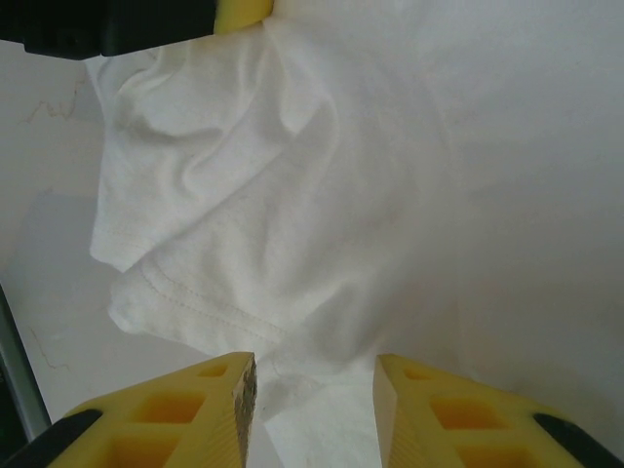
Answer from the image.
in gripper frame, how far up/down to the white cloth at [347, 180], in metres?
0.029 m up
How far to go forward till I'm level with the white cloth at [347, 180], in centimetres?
5.9 cm
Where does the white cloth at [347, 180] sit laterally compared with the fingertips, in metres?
0.011 m to the right
